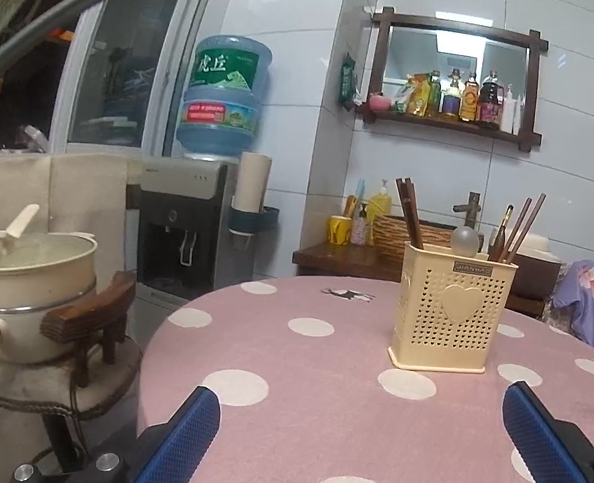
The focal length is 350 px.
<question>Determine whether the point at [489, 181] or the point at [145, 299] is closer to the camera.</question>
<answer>the point at [145, 299]</answer>
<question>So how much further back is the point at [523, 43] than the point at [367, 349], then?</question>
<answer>Close to 642 mm.</answer>
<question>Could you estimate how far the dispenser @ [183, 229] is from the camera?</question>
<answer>1022 mm from the camera.</answer>
